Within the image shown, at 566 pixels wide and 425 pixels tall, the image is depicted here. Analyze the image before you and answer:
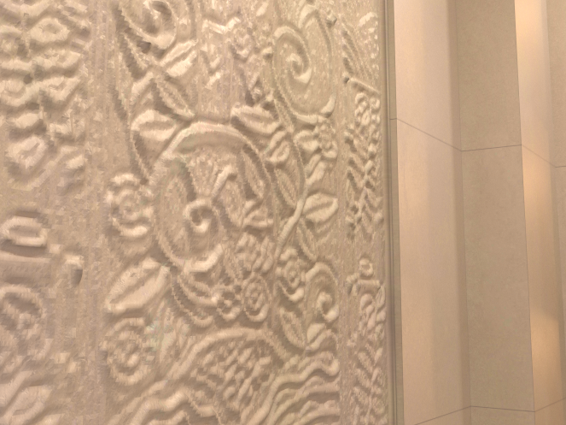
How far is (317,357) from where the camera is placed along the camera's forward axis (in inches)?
52.4

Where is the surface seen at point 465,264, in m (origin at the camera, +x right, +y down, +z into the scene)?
(0.46, 0.13, 1.96)

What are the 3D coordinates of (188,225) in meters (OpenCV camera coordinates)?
(-0.13, 0.02, 1.04)

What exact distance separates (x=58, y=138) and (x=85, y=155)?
0.15 ft

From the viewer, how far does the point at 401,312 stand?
5.22 feet

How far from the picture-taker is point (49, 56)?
0.84 m

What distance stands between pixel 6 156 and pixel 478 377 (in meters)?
1.45

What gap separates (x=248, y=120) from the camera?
1.19 metres

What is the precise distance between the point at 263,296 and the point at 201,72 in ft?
1.19

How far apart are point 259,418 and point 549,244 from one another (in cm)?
122

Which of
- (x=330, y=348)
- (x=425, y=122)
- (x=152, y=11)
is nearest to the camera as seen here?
(x=152, y=11)

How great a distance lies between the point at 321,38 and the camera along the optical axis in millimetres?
1420

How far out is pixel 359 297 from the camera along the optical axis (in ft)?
4.88

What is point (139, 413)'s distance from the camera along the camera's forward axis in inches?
36.8

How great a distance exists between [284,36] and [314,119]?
0.16 m

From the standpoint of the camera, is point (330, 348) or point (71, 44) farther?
point (330, 348)

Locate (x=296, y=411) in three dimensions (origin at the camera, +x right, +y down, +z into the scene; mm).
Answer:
(22, 328, 1267)

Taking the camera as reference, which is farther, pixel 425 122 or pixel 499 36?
pixel 499 36

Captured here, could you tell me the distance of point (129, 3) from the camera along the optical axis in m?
0.96

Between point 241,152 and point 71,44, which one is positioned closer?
point 71,44

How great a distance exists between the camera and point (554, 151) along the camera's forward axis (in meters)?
2.24

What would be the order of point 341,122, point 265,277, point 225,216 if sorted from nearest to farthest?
point 225,216 → point 265,277 → point 341,122

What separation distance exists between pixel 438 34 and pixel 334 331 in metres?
0.88
